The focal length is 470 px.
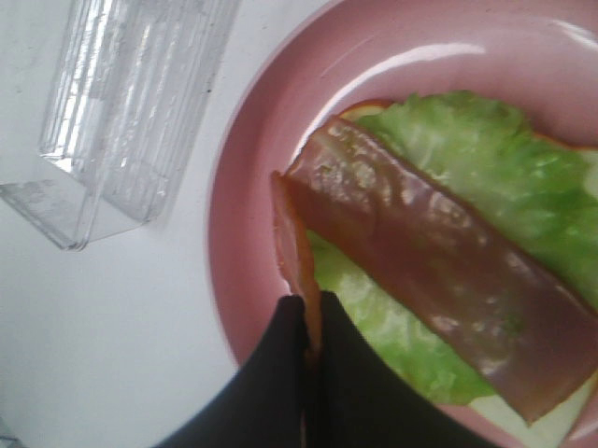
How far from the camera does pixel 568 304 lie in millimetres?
148

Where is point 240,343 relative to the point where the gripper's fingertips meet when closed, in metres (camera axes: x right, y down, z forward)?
(-0.027, 0.033, 0.099)

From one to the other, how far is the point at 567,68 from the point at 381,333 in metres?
0.120

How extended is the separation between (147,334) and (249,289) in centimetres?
10.5

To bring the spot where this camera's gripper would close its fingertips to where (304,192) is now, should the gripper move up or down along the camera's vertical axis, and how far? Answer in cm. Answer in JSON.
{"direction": "up", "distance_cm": 3.7}

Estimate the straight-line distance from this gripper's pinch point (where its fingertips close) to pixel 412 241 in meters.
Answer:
0.068

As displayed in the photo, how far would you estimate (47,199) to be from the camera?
0.282 meters

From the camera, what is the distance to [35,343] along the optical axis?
1.159ft

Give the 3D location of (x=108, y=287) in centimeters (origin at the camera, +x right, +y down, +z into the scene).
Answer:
(-12.5, 5.3, 30.9)

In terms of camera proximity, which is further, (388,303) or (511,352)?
(388,303)

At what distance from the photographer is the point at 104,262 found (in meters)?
0.310

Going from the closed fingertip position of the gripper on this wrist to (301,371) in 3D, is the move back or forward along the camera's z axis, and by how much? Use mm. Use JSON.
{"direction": "back", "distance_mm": 26}

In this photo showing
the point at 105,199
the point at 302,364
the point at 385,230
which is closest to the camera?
the point at 302,364

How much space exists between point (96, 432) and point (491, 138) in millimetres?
318

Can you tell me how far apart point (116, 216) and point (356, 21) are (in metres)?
0.187

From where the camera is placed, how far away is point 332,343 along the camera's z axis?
0.091m

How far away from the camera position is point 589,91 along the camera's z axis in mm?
170

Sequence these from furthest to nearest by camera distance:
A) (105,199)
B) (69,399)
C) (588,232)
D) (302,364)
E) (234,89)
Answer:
(69,399)
(105,199)
(234,89)
(588,232)
(302,364)

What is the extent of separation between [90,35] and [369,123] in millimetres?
211

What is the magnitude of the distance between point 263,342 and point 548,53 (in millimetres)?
154

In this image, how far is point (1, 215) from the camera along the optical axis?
0.365 meters

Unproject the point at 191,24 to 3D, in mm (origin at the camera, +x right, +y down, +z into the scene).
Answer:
(-59, -100, 259)

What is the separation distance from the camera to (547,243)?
154mm

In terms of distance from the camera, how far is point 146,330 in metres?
0.295

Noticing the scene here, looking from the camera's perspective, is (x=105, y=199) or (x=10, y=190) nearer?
(x=10, y=190)

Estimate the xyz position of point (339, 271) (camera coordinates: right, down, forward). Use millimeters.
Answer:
(16, 26, 187)

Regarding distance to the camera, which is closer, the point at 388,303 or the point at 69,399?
the point at 388,303
